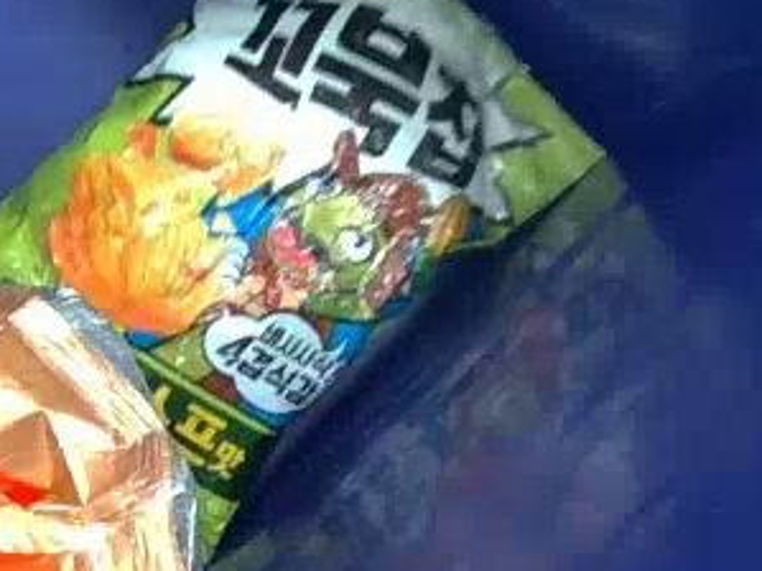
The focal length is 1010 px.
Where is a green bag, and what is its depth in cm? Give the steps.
Location: (312, 202)
Endpoints: (141, 70), (385, 323)
Apparent span = √((385 − 141)² + (323 − 70)²) = 351 px
Actual span ≈ 12.8 cm
Distance = focal length × actual span / apparent span = 1010 × 12.8 / 351 = 36.8 cm
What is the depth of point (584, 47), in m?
0.368
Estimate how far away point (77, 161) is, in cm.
36.0
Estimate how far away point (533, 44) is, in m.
0.382
